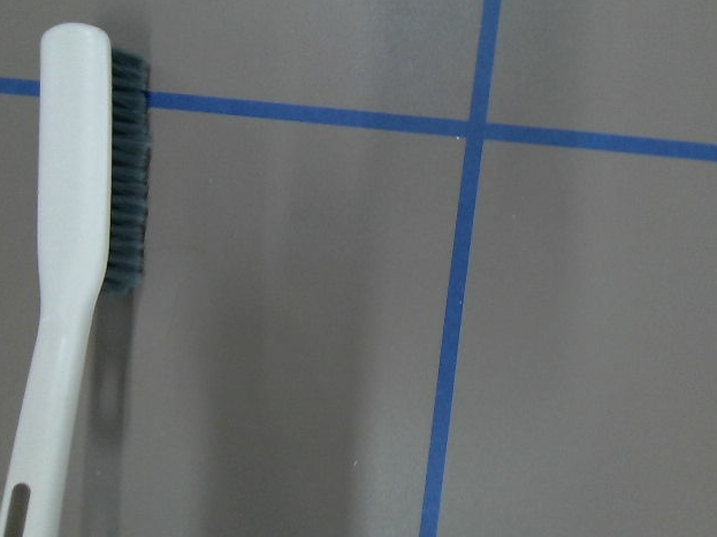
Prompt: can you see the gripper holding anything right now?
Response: no, there's no gripper in view and nothing is seen being held.

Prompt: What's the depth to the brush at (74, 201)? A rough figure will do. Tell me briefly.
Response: That's 28 cm.

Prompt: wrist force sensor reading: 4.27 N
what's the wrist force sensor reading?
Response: the wrist force sensor reads 4.27 N.

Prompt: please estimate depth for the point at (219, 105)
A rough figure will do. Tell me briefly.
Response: Roughly 33 cm.

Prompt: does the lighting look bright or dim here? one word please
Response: dim

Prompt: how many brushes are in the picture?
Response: there is one brush.

